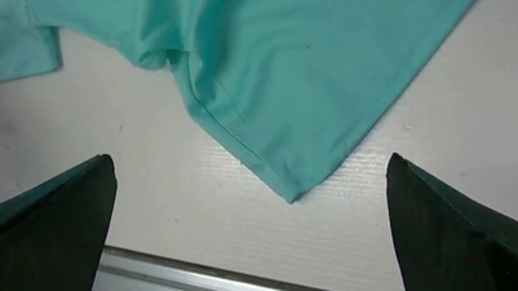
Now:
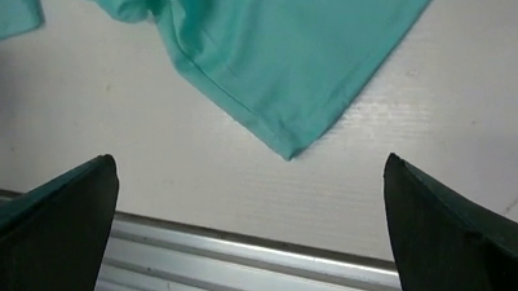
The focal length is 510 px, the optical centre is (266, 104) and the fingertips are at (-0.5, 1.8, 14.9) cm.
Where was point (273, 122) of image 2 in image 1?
[279, 167]
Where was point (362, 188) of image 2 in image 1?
[360, 231]
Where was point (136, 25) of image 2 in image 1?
[154, 72]
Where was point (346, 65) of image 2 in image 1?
[348, 117]
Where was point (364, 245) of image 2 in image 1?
[360, 286]
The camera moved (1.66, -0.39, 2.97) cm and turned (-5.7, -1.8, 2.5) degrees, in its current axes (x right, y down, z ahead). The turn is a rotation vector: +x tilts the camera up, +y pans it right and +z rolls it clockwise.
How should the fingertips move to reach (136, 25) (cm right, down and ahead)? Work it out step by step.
Same point in image 1: (154, 72)
Lens distortion: small
With the camera's turn undone = (154, 72) rotated by (5.7, 1.8, -2.5) degrees = (167, 26)
Disparity in x = 167 - 136 = 31 px
Pixels from centre = 167 - 266 = -99 px
Depth = (focal length × move right - pixels from centre × move ahead) / disparity = (510 × 1.66 - (-99) × 2.97) / 31 = (846.6 - (-294.03)) / 31 = 1140.63 / 31 = 36.8 cm
Right of the camera = (x - centre x) × depth / focal length = (136 - 266) × 36.8 / 510 = -9.4 cm
Down from the camera = (y - centre y) × depth / focal length = (25 - 104) × 36.8 / 510 = -5.7 cm
From the fingertips = (right, down, depth) - fingertips = (-9.4, -5.7, 36.8) - (-0.5, 1.8, 14.9) = (-8.9, -7.5, 21.9) cm
If I closed now, would that point be between the fingertips? no
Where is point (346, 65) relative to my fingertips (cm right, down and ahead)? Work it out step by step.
Same point in image 1: (348, 117)
Lens distortion: small
With the camera's turn undone = (348, 117) rotated by (5.7, 1.8, -2.5) degrees = (364, 62)
Disparity in x = 364 - 346 = 18 px
Pixels from centre = 364 - 266 = 98 px
Depth = (focal length × move right - pixels from centre × move ahead) / disparity = (510 × 1.66 - 98 × 2.97) / 18 = (846.6 - 291.06) / 18 = 555.54 / 18 = 30.9 cm
Right of the camera = (x - centre x) × depth / focal length = (346 - 266) × 30.9 / 510 = 4.8 cm
Down from the camera = (y - centre y) × depth / focal length = (65 - 104) × 30.9 / 510 = -2.4 cm
From the fingertips = (right, down, depth) - fingertips = (4.8, -2.4, 30.9) - (-0.5, 1.8, 14.9) = (5.3, -4.2, 16.0) cm
If I closed now, would that point be between the fingertips? no
